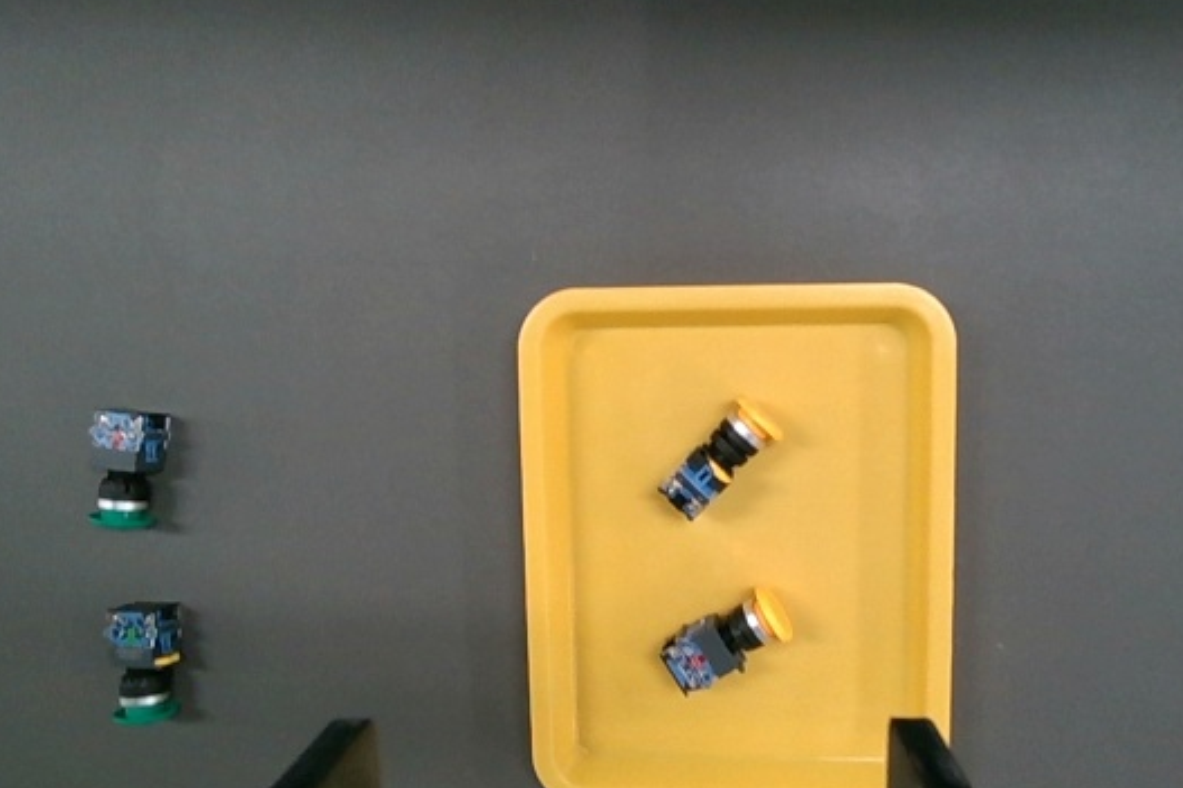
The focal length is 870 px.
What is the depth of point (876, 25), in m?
0.530
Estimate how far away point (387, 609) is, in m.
0.591
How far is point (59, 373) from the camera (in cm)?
59.4
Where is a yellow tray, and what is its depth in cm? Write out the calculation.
Location: (833, 519)
Edge pixels: (526, 550), (950, 550)
Size in the image = 950 - 526 = 424 px
Physical size ~ 26.4 cm
Distance from the camera = focal length * physical size / size in the image = 870 * 26.4 / 424 = 54.2 cm
